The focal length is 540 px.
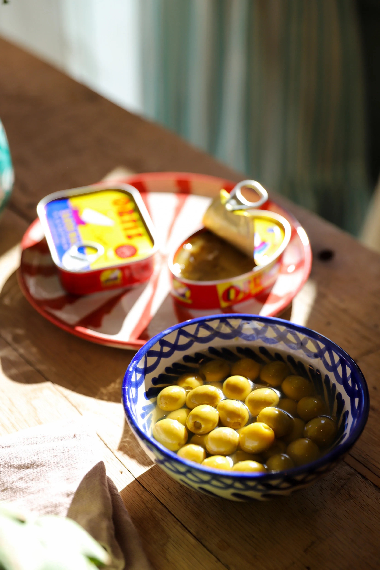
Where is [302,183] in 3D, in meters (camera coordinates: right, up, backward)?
(0.38, 0.34, -1.81)

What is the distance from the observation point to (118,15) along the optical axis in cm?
186

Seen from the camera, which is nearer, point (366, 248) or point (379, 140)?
point (366, 248)

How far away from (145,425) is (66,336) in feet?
0.78

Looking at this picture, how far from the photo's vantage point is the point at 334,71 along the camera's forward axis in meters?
1.60

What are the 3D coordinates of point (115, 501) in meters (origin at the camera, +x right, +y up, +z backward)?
(-0.07, -0.19, -0.47)

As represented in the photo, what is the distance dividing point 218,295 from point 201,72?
4.21ft

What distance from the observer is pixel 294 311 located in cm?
69

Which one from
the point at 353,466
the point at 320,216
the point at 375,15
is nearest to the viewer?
the point at 353,466

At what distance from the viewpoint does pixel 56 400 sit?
587 mm

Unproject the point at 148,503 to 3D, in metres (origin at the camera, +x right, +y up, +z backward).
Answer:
(-0.04, -0.20, -0.49)

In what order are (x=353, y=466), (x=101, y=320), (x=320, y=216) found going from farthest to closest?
(x=320, y=216) → (x=101, y=320) → (x=353, y=466)

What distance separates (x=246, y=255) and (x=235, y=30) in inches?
46.2

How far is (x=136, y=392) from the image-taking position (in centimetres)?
48

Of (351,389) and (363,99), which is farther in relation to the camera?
(363,99)

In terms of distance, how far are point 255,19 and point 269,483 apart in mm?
1514

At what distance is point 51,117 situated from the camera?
3.50ft

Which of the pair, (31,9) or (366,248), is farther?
(31,9)

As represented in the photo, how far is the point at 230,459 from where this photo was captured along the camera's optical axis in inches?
17.1

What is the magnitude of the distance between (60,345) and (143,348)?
0.65 ft

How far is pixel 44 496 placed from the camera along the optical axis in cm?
46

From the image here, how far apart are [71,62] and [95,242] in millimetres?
1574

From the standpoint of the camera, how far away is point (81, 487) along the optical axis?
468 millimetres
